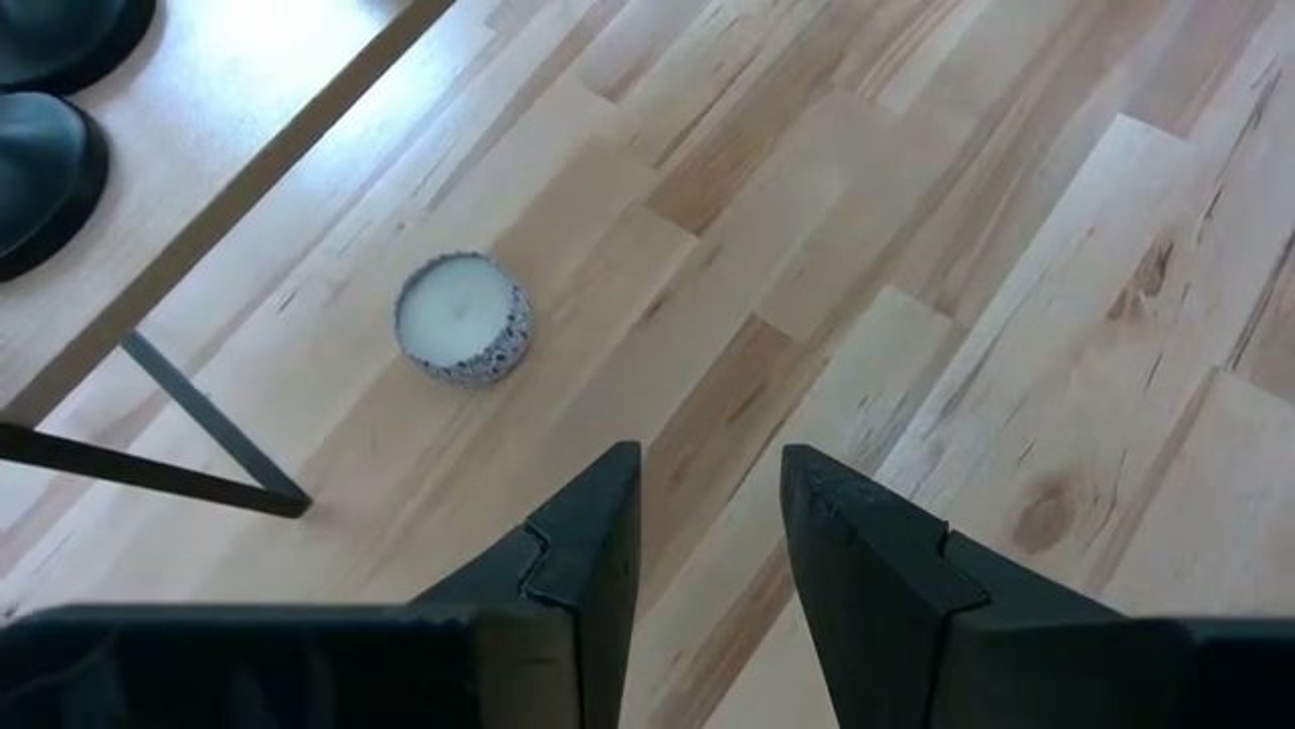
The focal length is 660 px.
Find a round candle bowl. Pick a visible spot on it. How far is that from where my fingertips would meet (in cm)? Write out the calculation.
Where the fingertips would meet: pixel (712, 484), depth ≈ 11.0 cm
Round candle bowl: pixel (460, 302), depth ≈ 30.7 cm
Forward = object depth − fingertip depth = 30.7 − 11.0 = 19.7 cm
Right of the fingertips ≈ -10.0 cm
Down from the fingertips ≈ -5.0 cm
Straight-line distance = √(forward² + right² + down²) = √(19.7² + (-10.0)² + (-5.0)²) = 22.7 cm
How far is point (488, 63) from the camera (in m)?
0.394
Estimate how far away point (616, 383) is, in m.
0.316
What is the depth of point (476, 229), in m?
0.356
